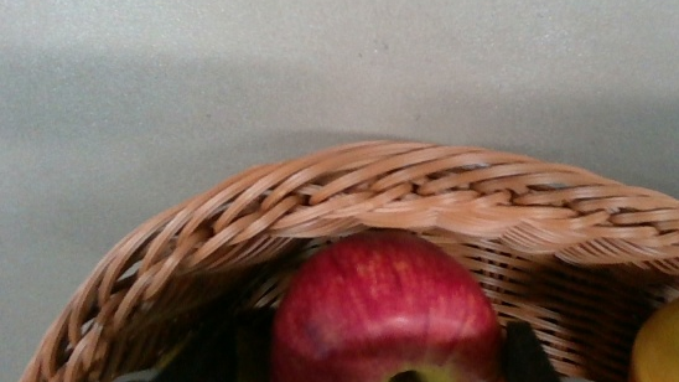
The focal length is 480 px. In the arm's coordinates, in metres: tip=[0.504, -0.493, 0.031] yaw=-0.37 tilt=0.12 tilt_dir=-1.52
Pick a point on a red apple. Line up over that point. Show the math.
Red apple: pixel (385, 351)
Spot straight below the gripper: (370, 350)
Offset right in the picture ≈ 0.005 m
Offset up in the picture ≈ 0.022 m
Picture right, in the arm's axes = (cos(yaw), sin(yaw)) = (cos(-0.37), sin(-0.37)) = (0.932, -0.362)
Picture up, in the arm's axes = (-sin(yaw), cos(yaw)) = (0.362, 0.932)
Move = offset right × picture right + offset up × picture up = 0.005 × (0.932, -0.362) + 0.022 × (0.362, 0.932) = (0.013, 0.019) m
New position = tip + move = (0.504, -0.493) + (0.013, 0.019) = (0.517, -0.474) m
Distance to move = √(0.013² + 0.019²) = 0.023 m
Lined up before moving (within 0.02 m)? 0.023 ≥ 0.02, so no
